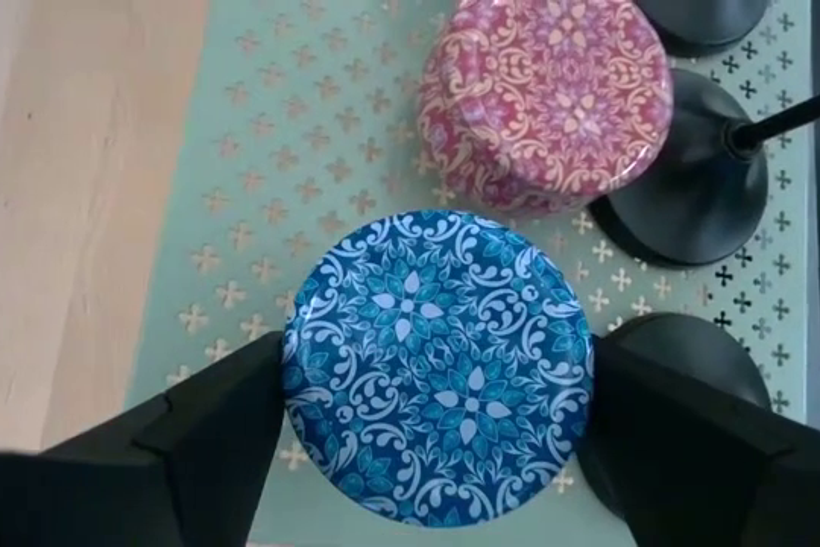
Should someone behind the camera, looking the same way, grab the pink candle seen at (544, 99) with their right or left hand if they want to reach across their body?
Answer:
left
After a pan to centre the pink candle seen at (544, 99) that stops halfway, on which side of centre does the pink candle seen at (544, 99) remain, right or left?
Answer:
right
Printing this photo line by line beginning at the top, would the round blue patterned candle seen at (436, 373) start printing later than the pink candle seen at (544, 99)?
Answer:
yes
